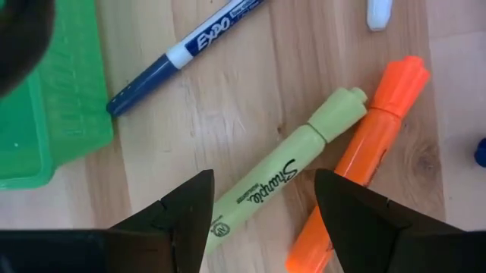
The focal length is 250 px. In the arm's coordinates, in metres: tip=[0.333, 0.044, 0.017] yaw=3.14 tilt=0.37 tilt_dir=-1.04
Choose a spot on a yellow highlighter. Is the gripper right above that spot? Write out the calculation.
Yellow highlighter: at (277, 168)
Spot straight below the gripper: (270, 176)
Offset right in the image ≈ 0.004 m
Offset up in the image ≈ 0.004 m
Image right, in the arm's axes = (cos(yaw), sin(yaw)) = (cos(3.14), sin(3.14)) = (-1.000, 0.002)
Image up, in the arm's axes = (-sin(yaw), cos(yaw)) = (-0.002, -1.000)
Move = offset right * image right + offset up * image up = 0.004 * (-1.000, 0.002) + 0.004 * (-0.002, -1.000) = (-0.004, -0.004) m
New position = tip + move = (0.333, 0.044) + (-0.004, -0.004) = (0.329, 0.040) m
Distance to move = sqrt((-0.004)^2 + (-0.004)^2) = 0.006 m
Lined up (within 0.02 m)? 0.006 < 0.02, so yes
